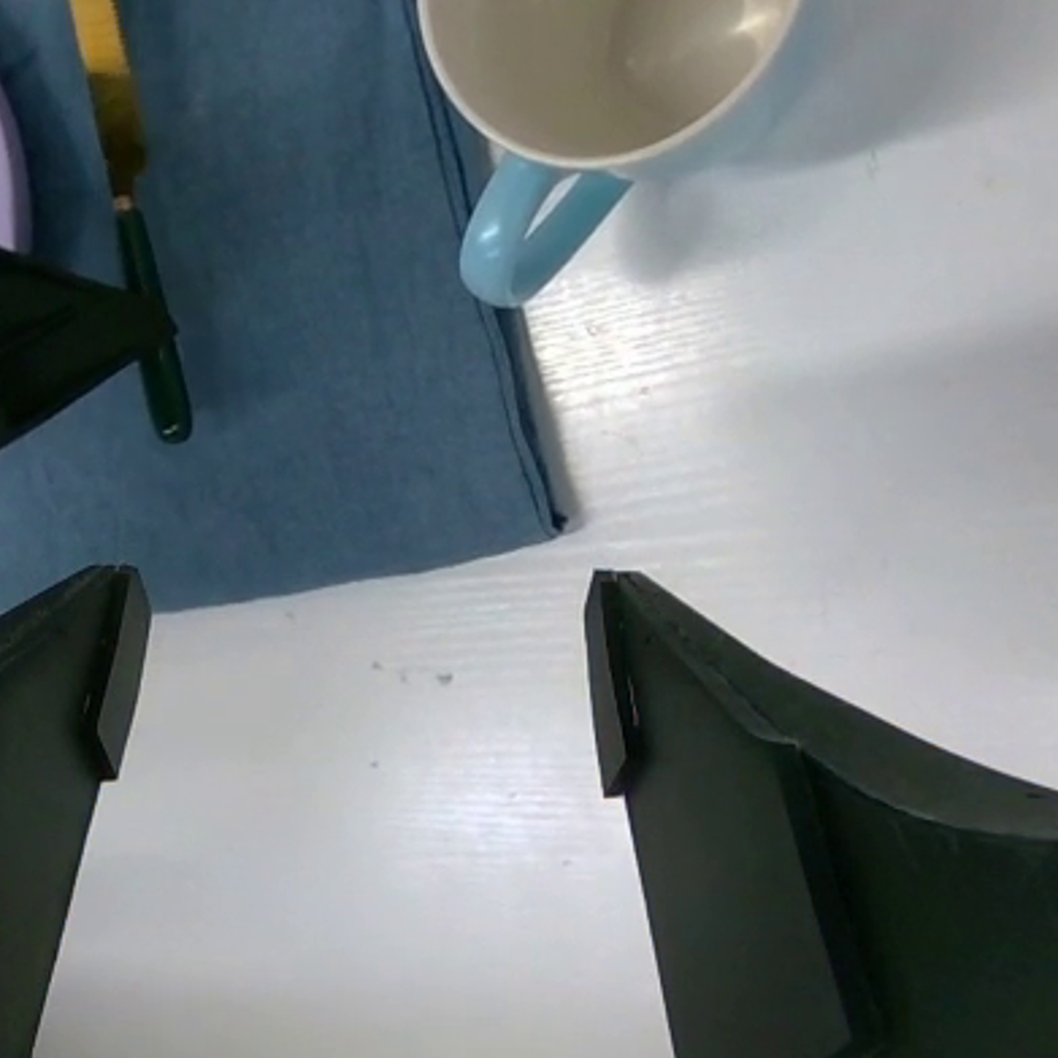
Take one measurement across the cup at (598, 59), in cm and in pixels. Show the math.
Real span ≈ 7.6 cm
Opposite edges: (431, 59), (799, 59)
Apparent span = 799 - 431 = 368 px
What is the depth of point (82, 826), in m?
0.130
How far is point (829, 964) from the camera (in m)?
0.070
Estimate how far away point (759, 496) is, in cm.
31.2
